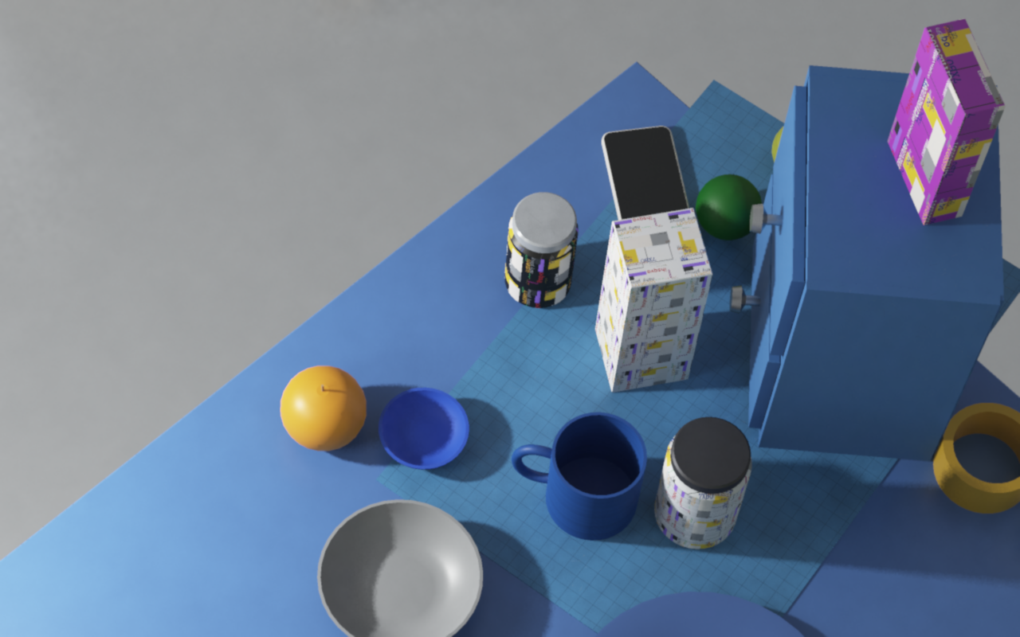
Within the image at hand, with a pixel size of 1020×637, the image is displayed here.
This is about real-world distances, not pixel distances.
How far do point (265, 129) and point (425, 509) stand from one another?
1.13m

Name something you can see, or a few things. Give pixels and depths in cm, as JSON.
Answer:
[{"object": "bowl", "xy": [400, 572], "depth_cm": 236.1}]

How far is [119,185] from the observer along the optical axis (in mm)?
3327

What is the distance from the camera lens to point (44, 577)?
7.698 feet

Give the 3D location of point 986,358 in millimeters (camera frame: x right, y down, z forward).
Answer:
(618, 52, 3261)

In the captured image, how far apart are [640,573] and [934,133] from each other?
525mm

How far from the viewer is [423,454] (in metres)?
2.42

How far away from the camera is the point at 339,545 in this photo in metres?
2.35

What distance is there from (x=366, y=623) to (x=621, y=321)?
36.7cm

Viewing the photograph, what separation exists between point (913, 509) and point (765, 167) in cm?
40.2

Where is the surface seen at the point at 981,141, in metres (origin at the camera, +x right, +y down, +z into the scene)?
(0.392, -0.148, 2.096)

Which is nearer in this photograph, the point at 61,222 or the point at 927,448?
the point at 927,448

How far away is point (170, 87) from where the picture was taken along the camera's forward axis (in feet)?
11.17

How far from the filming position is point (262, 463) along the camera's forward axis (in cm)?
241.3

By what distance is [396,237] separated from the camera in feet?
10.85

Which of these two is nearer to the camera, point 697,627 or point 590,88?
point 697,627

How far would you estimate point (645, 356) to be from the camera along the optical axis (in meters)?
2.41

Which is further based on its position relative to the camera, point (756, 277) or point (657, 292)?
point (756, 277)
